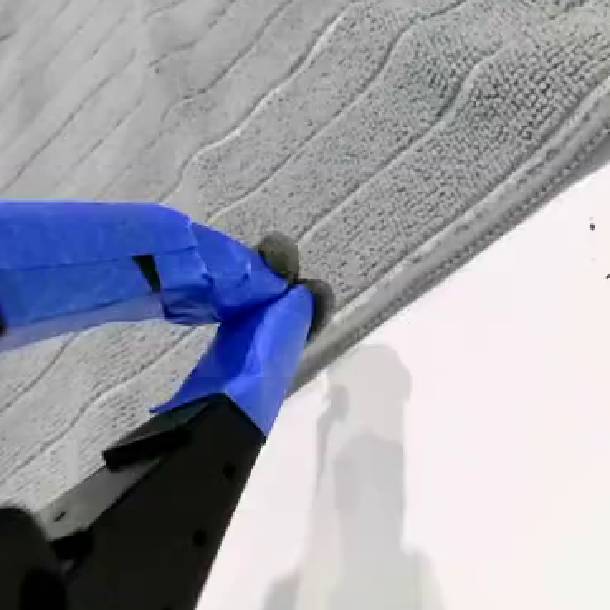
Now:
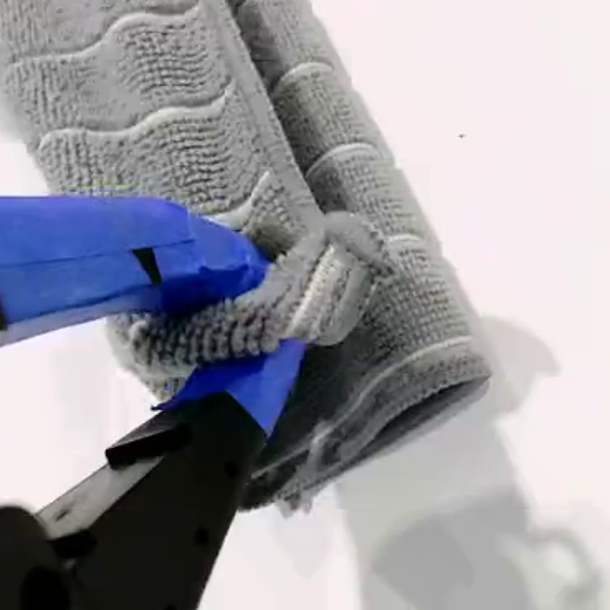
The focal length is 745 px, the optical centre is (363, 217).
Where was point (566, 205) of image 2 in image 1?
[450, 283]
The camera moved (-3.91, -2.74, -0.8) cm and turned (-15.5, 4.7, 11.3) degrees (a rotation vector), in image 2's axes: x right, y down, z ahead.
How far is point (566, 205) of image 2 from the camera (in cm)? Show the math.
Match in image 1: (450, 283)
Lens distortion: small
Without the rotation = (450, 283) rotated by (15.5, -4.7, -11.3) degrees = (381, 69)
Disparity in x = 381 - 566 = -185 px
Pixels from centre = 381 - 363 = 18 px
Depth = (focal length * move right - pixels from centre * move ahead) / disparity = (745 * (-3.91) - 18 * (-0.8)) / (-185) = (-2912.95 - (-14.4)) / (-185) = -2898.55 / (-185) = 15.7 cm
